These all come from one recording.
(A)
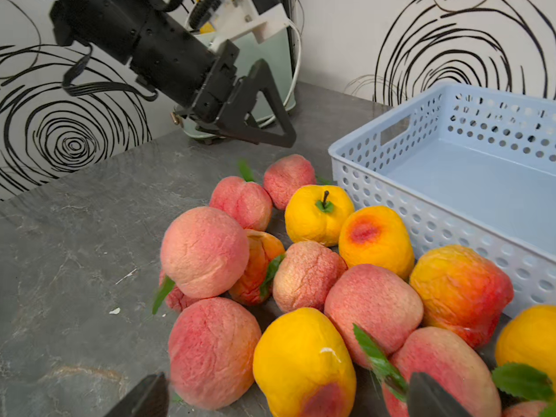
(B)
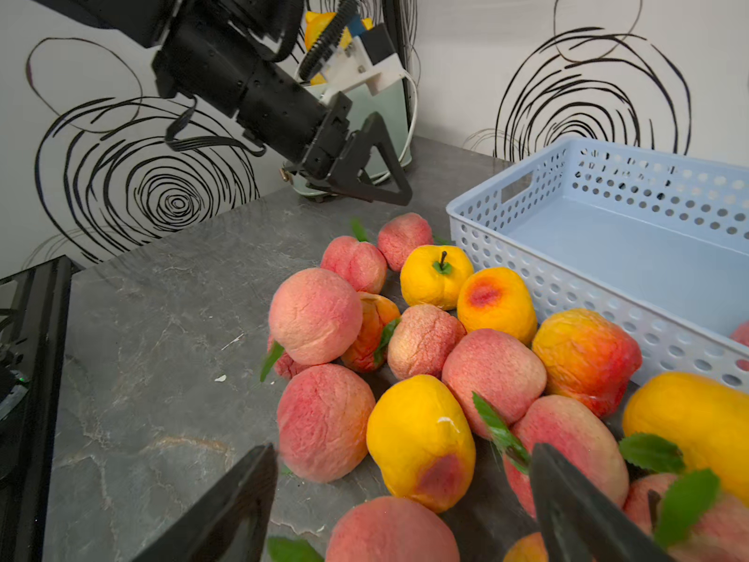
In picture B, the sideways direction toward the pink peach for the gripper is right.
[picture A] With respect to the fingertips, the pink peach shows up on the right side of the frame.
